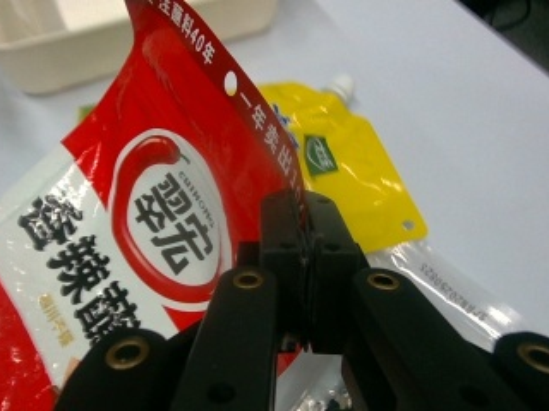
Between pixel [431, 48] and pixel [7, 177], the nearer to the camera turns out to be pixel [7, 177].
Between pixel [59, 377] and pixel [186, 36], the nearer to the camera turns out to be pixel [186, 36].
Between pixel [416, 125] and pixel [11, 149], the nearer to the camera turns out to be pixel [11, 149].
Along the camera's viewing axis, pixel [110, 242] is 0.179 m out.
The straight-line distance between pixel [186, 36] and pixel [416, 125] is 0.217 m.
